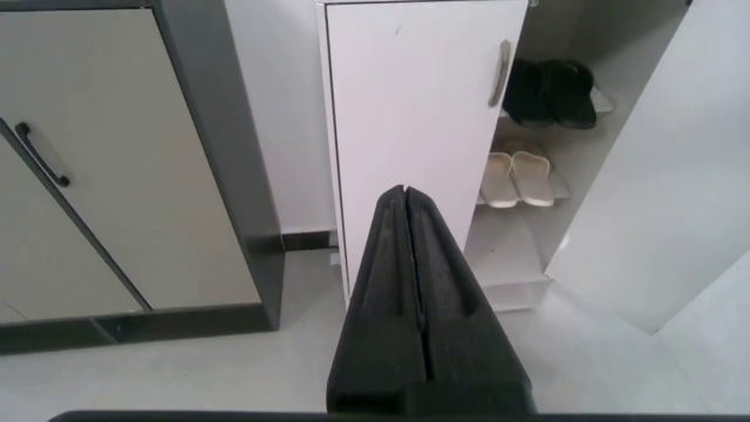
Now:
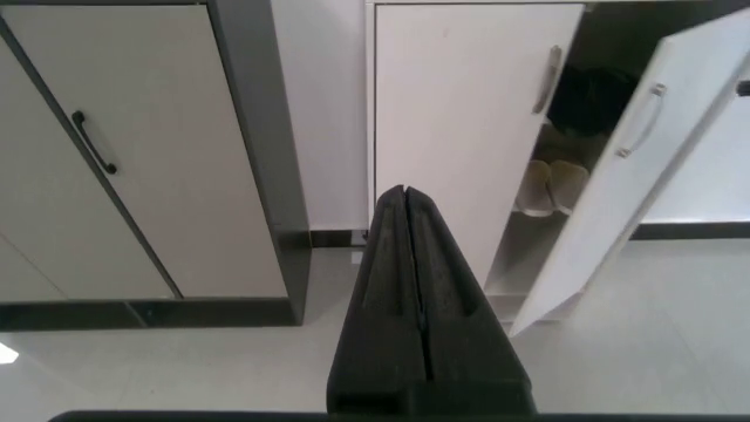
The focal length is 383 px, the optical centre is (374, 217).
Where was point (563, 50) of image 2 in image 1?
[512, 44]
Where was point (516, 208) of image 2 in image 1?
[481, 200]
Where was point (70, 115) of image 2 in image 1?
[13, 126]
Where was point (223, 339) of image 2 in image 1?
[197, 350]
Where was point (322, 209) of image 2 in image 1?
[292, 212]
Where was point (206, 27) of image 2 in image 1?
[154, 31]
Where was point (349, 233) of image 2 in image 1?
[326, 235]
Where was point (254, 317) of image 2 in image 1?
[228, 325]
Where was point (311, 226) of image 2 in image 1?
[282, 230]
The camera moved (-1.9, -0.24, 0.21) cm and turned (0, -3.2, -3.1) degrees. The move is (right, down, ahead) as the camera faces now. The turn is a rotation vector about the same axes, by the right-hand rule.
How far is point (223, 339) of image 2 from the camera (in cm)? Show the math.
Same point in image 1: (197, 350)
Lens distortion: small
Without the rotation = (197, 350) rotated by (0, 3.2, 3.1) degrees = (216, 338)
Parallax in x = 216 − 223 = -7 px, too small to triangulate
Depth ≈ 91.3 cm
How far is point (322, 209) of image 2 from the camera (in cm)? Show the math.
Same point in image 1: (292, 212)
Lens distortion: small
Without the rotation = (292, 212) rotated by (0, 3.2, 3.1) degrees = (315, 208)
Parallax in x = 315 − 322 = -7 px, too small to triangulate
Depth ≈ 101.8 cm
